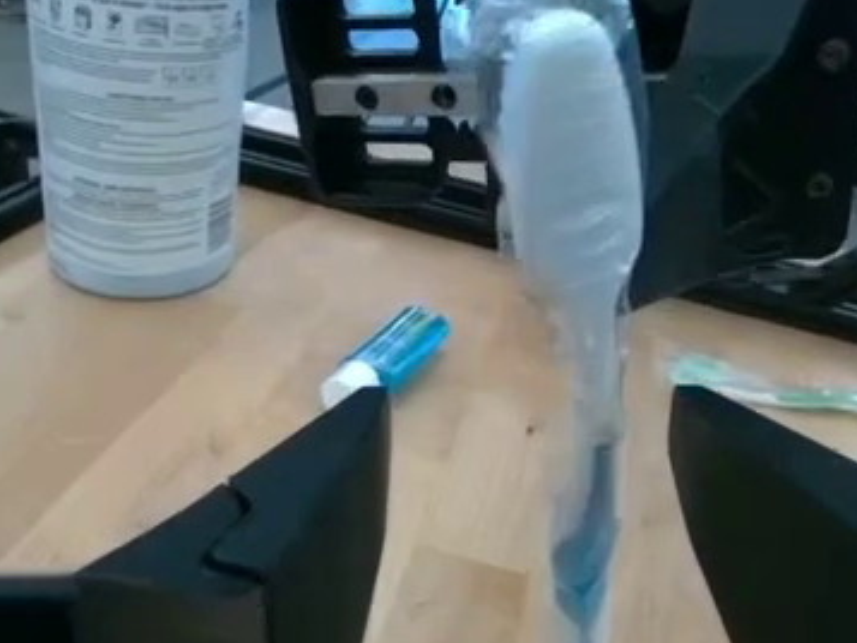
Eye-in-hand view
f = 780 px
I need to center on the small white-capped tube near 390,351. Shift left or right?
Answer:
left
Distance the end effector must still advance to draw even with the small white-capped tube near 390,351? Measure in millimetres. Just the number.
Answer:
266
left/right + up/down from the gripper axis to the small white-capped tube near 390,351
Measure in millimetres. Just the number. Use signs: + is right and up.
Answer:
(-45, -117)
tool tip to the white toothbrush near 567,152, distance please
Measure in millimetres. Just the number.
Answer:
40
